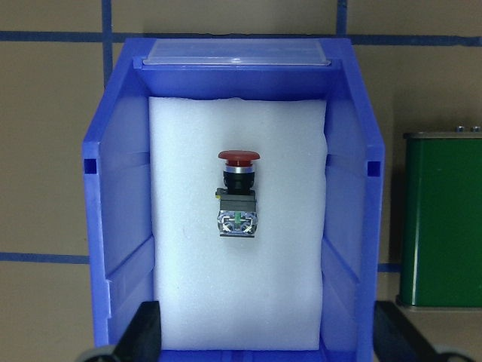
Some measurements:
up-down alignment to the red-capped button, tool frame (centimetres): 6.1 up
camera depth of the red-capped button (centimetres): 30.8
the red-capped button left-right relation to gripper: left
